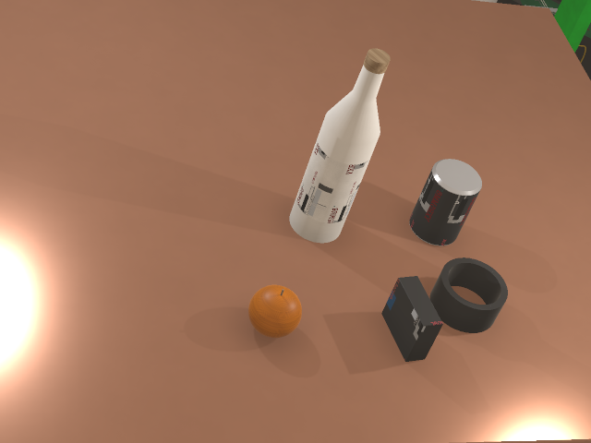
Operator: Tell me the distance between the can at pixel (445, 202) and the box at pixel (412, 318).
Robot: approximately 0.22 m
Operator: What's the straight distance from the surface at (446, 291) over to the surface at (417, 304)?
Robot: approximately 0.09 m
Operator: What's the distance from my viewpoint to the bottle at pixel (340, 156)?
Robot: approximately 1.58 m
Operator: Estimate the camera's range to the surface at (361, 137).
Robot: approximately 1.57 m
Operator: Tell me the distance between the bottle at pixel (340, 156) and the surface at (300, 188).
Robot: approximately 0.11 m
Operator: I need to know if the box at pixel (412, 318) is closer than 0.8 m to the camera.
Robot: no
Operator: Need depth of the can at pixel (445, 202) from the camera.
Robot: approximately 1.69 m
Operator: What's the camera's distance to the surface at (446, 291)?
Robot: approximately 1.62 m
